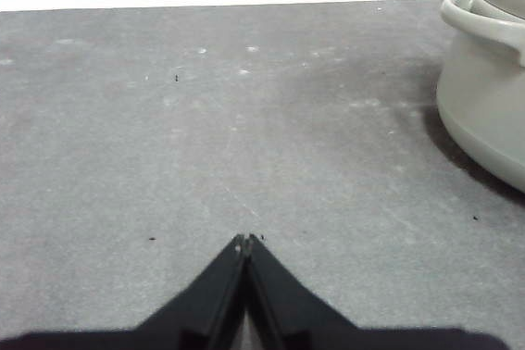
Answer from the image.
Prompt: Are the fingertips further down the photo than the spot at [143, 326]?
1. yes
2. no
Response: 2. no

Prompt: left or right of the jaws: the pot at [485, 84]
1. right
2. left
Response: 1. right

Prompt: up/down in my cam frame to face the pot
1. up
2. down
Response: 1. up

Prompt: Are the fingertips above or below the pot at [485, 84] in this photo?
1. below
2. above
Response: 1. below

